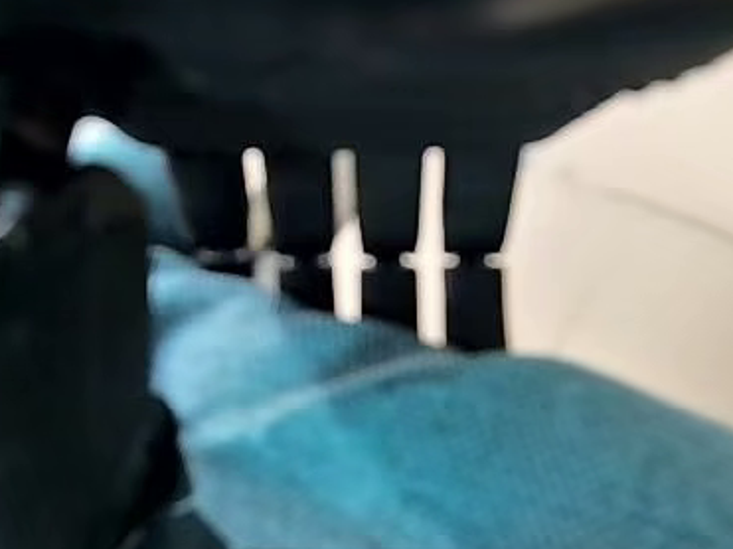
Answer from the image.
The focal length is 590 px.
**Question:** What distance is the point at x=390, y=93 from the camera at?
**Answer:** 2.5 inches.

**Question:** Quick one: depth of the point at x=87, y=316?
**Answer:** 2.6 inches.

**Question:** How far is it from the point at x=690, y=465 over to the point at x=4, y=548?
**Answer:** 3.5 inches.

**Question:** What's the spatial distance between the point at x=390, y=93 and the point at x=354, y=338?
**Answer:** 1.9 inches.

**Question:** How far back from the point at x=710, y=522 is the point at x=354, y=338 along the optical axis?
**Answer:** 0.8 inches.

